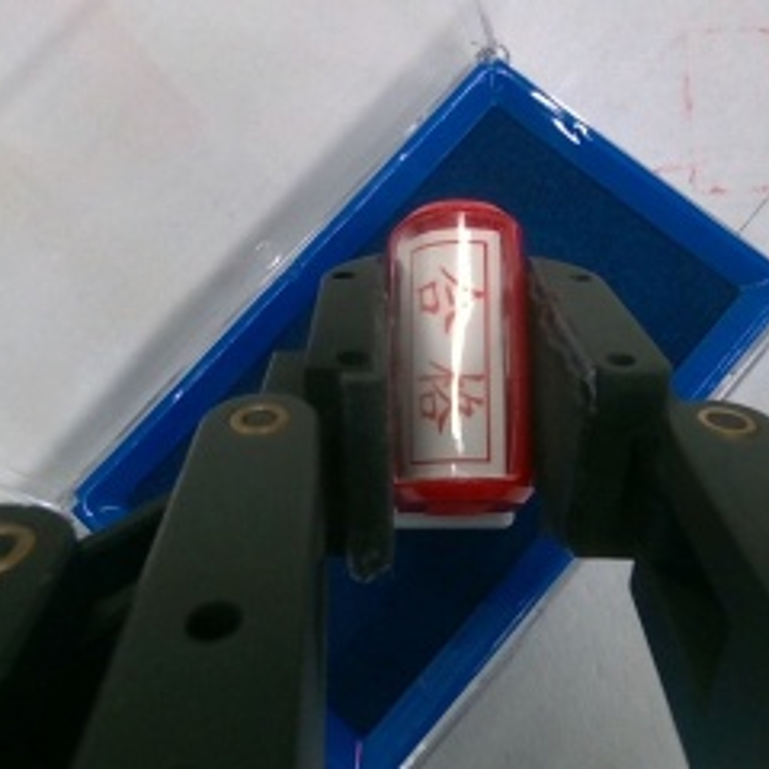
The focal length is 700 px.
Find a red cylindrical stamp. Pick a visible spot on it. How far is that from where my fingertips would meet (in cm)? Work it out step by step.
Where the fingertips would meet: at (437, 354), depth ≈ 10.8 cm
Red cylindrical stamp: at (456, 261), depth ≈ 10.6 cm
Ahead = object depth - fingertip depth = 10.6 - 10.8 = -0.2 cm
Right of the fingertips ≈ 0.3 cm
Down from the fingertips ≈ -1.4 cm
Total distance = sqrt(ahead^2 + right^2 + down^2) = sqrt((-0.2)^2 + 0.3^2 + (-1.4)^2) = 1.4 cm
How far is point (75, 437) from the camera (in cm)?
15.9
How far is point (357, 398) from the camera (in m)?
0.083
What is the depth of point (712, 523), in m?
0.067
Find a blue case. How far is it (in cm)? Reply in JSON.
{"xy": [504, 152], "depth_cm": 15.1}
